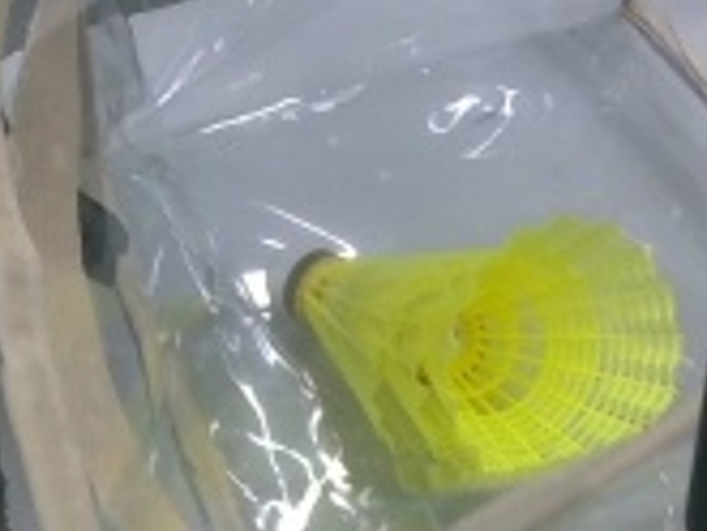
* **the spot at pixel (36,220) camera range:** 20.3 centimetres
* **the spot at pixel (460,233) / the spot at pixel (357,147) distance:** 5.7 centimetres
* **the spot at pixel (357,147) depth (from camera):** 37.4 centimetres
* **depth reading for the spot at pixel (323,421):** 30.1 centimetres
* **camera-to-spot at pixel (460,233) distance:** 34.9 centimetres
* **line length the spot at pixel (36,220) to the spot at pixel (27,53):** 3.7 centimetres
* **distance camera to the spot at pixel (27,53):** 20.4 centimetres
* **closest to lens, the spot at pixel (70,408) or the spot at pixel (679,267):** the spot at pixel (70,408)
